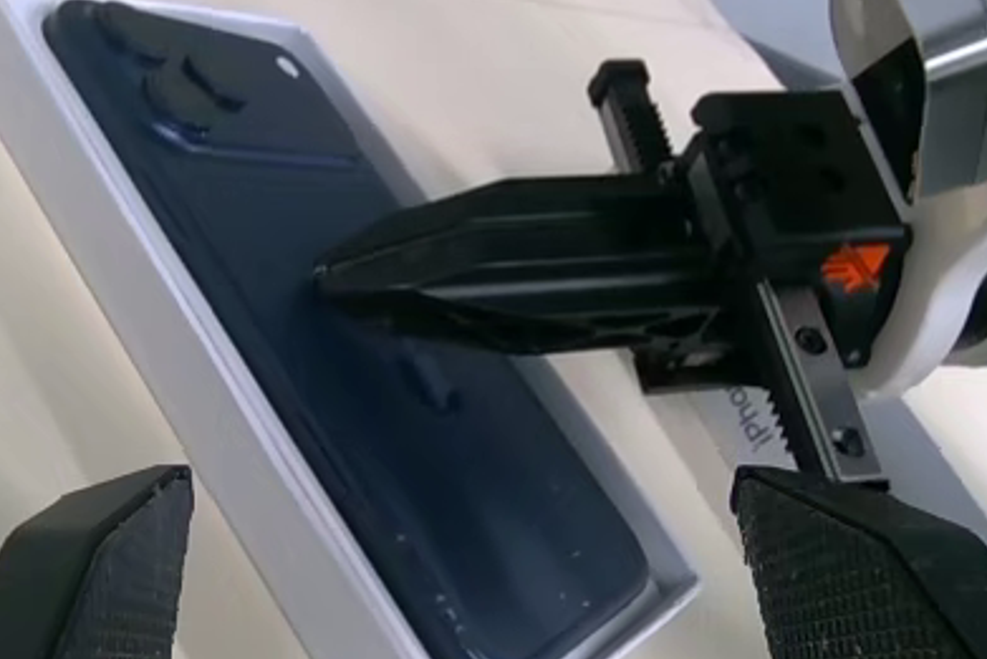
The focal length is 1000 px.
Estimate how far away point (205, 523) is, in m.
0.18
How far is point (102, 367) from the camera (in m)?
0.18
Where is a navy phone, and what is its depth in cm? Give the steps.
Position in the image: (460, 486)
Opposite edges: (116, 3), (570, 648)
Size in the image = sqrt((570 - 116)^2 + (648 - 3)^2) = 789 px
Physical size ≈ 16.1 cm
Distance = focal length * physical size / size in the image = 1000 * 16.1 / 789 = 20.4 cm
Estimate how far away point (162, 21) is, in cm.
21.9
